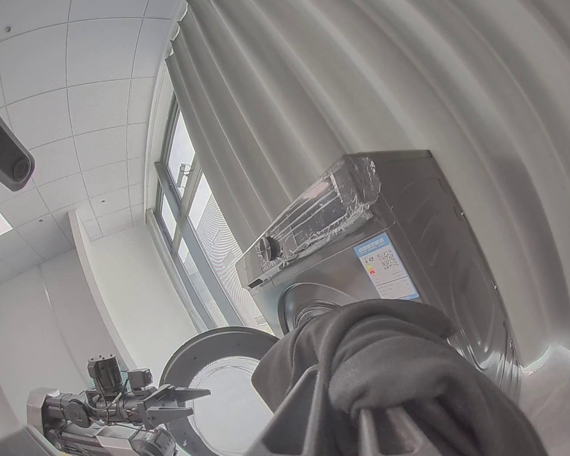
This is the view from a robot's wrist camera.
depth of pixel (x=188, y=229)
Approximately 299.5 cm.

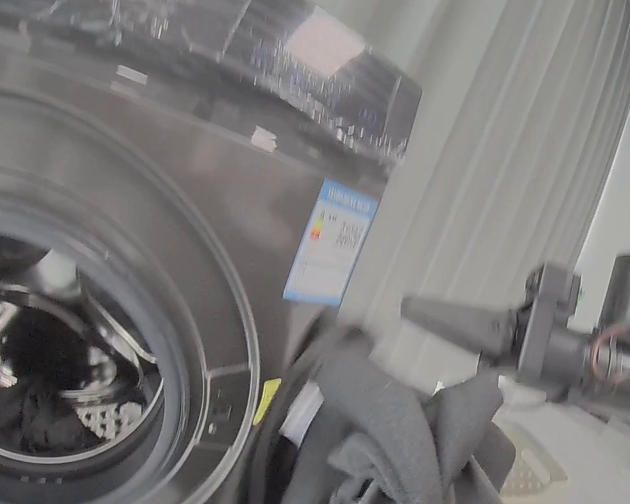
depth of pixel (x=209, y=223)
Approximately 26.3 cm.

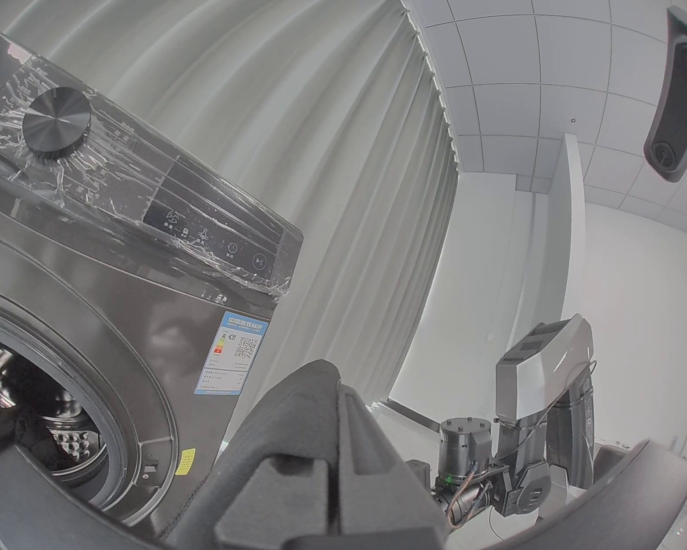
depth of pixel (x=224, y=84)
Approximately 47.9 cm.

